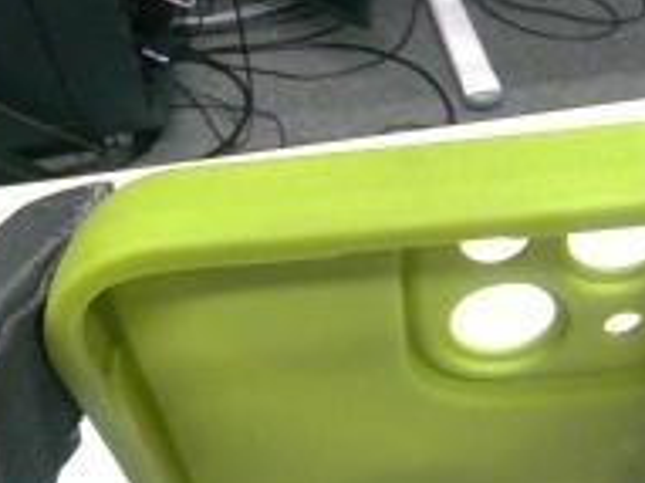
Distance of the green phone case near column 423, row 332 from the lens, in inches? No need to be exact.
The depth is 3 in.
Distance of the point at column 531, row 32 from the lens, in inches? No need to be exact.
The depth is 59 in.
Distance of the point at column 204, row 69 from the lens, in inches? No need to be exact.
The depth is 59 in.
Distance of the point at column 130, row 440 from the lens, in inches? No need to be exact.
The depth is 3 in.
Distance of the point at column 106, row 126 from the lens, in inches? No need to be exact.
The depth is 51 in.
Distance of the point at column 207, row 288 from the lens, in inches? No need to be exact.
The depth is 3 in.
